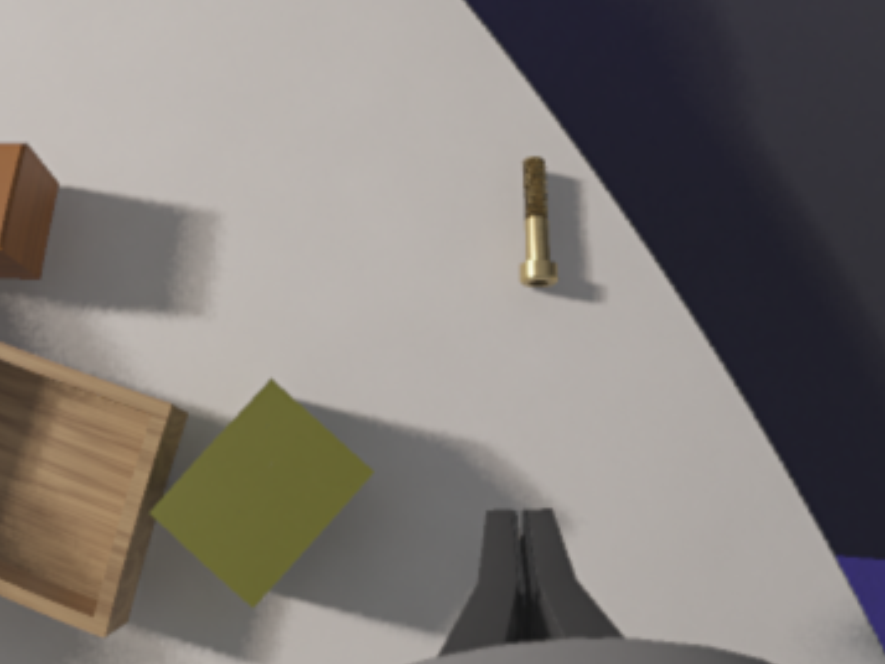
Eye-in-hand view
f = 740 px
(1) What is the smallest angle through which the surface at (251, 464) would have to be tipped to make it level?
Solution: 0°
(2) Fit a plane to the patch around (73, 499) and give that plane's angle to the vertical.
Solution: 90°
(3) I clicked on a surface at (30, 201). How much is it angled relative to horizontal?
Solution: 90°
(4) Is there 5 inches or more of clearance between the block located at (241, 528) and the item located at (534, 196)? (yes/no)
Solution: no
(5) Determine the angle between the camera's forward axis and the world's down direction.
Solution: 15°
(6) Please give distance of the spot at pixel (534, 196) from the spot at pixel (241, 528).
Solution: 5 inches
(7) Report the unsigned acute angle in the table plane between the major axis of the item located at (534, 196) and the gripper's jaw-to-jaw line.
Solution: 90°
